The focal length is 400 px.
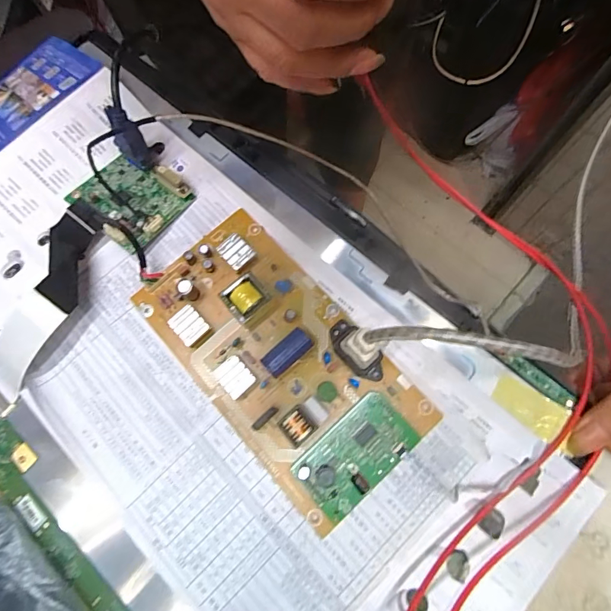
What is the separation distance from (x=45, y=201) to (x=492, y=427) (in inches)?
15.10

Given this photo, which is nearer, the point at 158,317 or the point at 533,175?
the point at 158,317

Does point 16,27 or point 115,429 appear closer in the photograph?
point 115,429

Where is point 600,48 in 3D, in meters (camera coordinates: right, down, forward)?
(0.683, -0.598, 0.943)

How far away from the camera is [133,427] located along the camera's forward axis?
284mm

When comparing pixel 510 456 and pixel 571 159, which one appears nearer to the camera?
pixel 510 456

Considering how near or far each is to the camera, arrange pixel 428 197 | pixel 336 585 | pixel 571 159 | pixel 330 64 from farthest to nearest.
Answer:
1. pixel 428 197
2. pixel 571 159
3. pixel 336 585
4. pixel 330 64

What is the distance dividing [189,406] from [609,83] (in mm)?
900

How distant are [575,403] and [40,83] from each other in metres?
0.509

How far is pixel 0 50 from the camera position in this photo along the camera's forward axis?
3.456ft

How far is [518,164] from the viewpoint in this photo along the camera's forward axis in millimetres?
1133

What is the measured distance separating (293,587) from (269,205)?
26.7 cm

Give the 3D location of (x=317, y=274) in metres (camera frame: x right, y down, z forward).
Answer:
(0.008, -0.025, 0.310)

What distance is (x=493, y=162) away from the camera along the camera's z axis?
1221 mm

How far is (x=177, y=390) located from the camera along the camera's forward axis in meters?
0.289

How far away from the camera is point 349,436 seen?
276 millimetres

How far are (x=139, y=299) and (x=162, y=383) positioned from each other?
66mm

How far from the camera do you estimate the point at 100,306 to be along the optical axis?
30.4cm

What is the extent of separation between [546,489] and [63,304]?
0.346m

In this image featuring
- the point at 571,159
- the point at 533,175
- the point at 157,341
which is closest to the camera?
the point at 157,341

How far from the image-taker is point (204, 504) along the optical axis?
27.3 centimetres

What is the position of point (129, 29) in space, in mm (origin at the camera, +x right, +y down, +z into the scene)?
(-221, -346, 481)

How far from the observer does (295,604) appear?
0.260 meters
